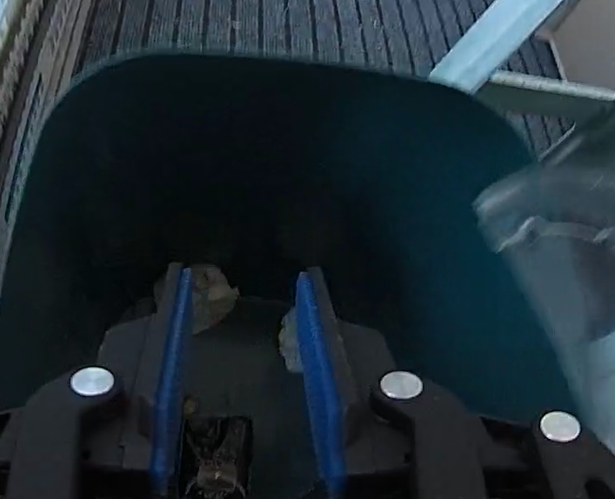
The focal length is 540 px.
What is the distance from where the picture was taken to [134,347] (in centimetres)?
9.2

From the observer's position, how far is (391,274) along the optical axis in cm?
36.5

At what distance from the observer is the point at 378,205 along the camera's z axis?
0.32 meters

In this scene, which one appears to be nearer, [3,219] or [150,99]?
[150,99]

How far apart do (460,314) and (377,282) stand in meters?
0.09

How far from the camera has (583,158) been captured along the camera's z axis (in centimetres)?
57.8

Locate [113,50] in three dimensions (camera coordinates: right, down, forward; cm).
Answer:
(-20.8, -21.1, 51.9)

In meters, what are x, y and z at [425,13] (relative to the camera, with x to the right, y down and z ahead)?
(0.171, -0.317, 0.674)

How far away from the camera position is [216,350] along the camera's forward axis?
442 mm

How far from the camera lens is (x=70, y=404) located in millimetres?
72

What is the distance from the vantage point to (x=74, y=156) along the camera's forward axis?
20.2 centimetres

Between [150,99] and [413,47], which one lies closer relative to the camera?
[150,99]

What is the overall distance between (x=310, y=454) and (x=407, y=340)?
146mm

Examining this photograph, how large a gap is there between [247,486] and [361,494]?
0.35m

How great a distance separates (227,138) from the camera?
26.0cm

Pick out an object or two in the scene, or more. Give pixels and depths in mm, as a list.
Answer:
- brownish scrap (210, 287): 417 mm
- dark green bin (248, 179): 300 mm

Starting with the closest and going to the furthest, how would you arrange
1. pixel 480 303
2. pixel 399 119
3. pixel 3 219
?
pixel 399 119 < pixel 480 303 < pixel 3 219

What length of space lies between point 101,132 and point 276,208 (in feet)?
0.47
